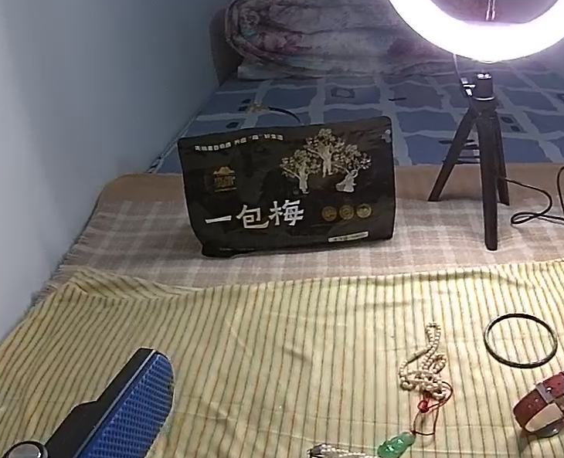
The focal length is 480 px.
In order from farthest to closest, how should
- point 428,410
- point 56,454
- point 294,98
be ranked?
point 294,98, point 428,410, point 56,454

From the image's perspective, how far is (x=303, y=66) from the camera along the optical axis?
122.7cm

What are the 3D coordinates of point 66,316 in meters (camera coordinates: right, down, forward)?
(-0.242, 0.095, 0.485)

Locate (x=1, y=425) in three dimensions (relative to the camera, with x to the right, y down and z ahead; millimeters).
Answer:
(-270, 179, 363)

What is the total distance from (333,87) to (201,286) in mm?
778

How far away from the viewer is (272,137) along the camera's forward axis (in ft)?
1.654

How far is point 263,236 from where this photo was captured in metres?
0.550

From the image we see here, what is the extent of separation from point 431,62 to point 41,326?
1133mm

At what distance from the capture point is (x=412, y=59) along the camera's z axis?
1194 millimetres

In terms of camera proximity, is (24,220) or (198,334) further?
(24,220)

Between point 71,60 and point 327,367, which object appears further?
point 71,60

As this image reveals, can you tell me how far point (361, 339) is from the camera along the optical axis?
0.427 m

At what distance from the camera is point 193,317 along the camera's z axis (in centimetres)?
47.2

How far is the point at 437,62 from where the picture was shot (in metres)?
1.192

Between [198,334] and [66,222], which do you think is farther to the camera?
[66,222]

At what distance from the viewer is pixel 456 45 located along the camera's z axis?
1.489ft

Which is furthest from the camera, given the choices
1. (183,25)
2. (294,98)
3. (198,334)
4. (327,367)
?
(294,98)

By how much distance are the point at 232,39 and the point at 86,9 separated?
0.620 meters

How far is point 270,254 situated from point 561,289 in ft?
1.084

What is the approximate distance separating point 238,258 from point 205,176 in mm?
103

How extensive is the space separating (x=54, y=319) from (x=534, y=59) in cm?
156.8

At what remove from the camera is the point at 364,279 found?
0.492 m

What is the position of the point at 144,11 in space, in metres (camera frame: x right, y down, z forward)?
(-0.274, -0.405, 0.817)
